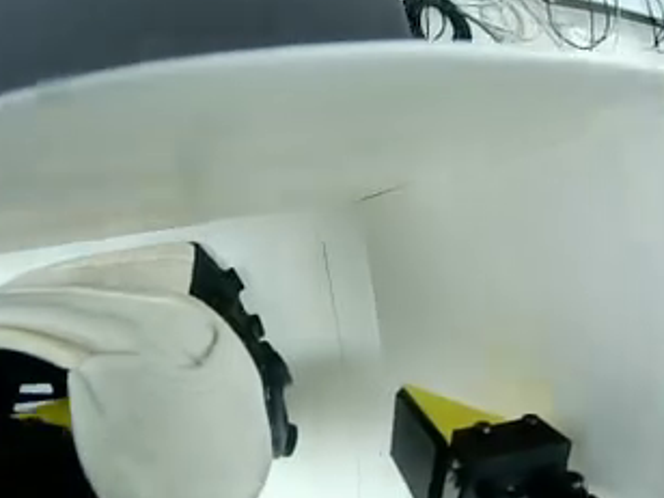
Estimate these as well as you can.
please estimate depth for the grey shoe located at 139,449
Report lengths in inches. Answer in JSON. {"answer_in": 2.3}
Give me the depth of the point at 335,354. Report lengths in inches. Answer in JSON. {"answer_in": 6.9}
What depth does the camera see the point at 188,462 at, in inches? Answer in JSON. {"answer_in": 2.6}
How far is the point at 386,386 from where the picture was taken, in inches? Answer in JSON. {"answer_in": 7.0}
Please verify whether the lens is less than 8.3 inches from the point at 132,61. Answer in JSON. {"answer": true}
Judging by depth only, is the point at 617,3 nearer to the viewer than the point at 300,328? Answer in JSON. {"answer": false}
